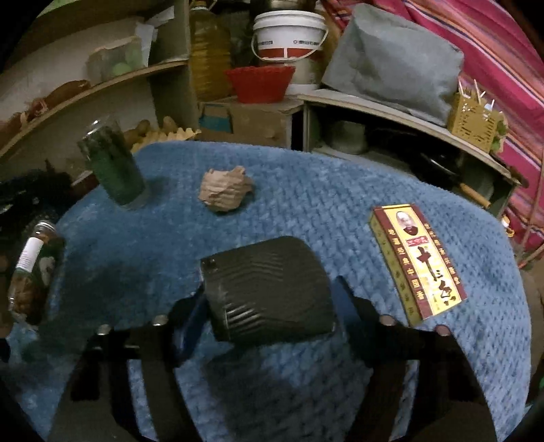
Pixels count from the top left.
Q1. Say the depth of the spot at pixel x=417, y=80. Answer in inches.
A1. 15.1 in.

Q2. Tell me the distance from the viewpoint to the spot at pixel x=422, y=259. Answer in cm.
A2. 14.4 cm.

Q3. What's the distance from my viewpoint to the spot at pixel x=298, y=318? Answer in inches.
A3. 4.1 in.

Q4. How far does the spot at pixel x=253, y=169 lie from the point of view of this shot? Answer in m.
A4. 0.268 m.

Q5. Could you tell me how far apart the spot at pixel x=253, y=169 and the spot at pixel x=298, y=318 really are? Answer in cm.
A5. 20.8 cm.

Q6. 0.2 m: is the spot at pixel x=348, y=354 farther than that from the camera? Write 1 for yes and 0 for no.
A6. 0

